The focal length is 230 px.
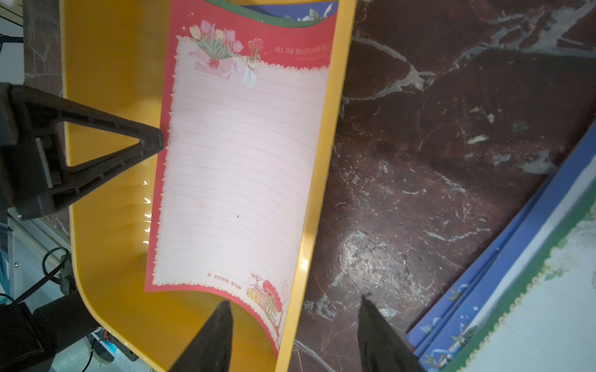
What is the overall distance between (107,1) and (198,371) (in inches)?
11.41

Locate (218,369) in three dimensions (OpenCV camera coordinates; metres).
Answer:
(-0.027, 0.057, 0.079)

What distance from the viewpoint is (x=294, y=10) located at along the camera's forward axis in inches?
6.97

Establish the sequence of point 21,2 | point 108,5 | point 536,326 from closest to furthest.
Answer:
point 536,326, point 108,5, point 21,2

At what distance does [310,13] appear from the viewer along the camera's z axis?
0.565 feet

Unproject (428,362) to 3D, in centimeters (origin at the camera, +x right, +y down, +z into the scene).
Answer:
(9.9, 12.4, 18.1)

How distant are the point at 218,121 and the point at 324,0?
0.124m

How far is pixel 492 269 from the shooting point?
156 mm

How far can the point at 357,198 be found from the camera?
190 millimetres

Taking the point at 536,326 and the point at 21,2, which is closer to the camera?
the point at 536,326

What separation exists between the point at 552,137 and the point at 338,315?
0.626 ft

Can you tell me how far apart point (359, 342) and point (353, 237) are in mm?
103

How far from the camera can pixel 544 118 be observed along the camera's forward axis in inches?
5.53

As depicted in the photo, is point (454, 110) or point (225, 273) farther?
point (225, 273)

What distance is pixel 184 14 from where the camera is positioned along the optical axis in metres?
0.193

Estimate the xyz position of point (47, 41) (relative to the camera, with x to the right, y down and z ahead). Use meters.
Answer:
(-0.364, -0.196, 0.327)

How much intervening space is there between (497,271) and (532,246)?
24mm

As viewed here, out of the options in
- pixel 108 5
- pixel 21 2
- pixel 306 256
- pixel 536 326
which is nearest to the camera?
pixel 306 256

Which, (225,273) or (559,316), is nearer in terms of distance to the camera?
(559,316)

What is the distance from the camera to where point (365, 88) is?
17.5 centimetres

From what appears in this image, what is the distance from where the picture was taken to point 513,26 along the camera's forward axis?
13.9 centimetres

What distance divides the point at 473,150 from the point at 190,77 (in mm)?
231

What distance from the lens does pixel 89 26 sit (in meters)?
0.200
